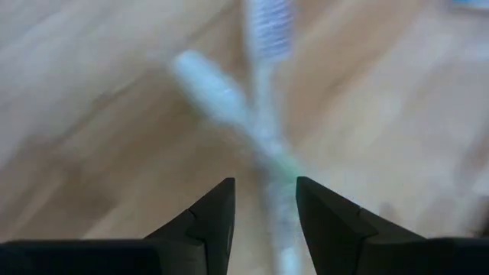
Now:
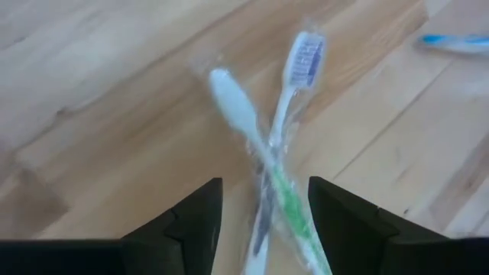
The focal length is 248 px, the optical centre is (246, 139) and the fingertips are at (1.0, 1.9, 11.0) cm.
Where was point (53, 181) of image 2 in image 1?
[96, 175]
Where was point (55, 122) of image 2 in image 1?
[93, 110]
